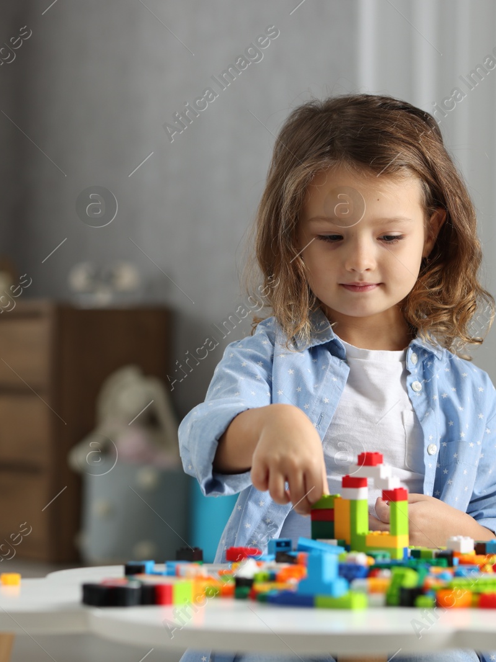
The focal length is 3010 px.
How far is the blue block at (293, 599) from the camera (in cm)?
217.3
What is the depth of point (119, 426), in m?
5.321
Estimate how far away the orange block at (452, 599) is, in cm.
217.5
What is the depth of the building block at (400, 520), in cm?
230.0
